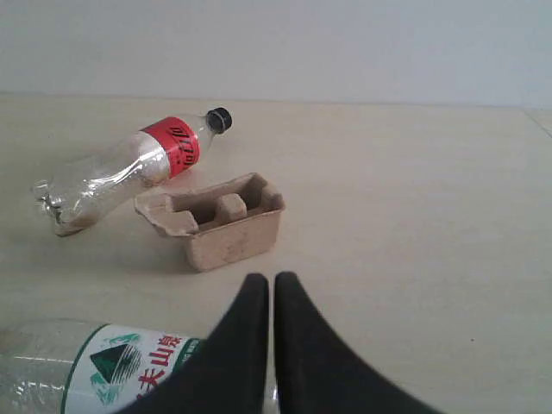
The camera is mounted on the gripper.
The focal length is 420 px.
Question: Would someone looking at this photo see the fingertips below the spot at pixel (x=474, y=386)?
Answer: No.

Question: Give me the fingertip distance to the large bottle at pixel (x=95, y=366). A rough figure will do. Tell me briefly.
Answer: 6 inches, roughly.

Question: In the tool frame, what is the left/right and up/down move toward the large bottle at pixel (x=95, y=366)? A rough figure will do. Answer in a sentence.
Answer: It's 4 inches to the left and 4 inches down.

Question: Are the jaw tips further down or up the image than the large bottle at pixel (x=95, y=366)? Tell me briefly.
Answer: In the image, the jaw tips appear further up.

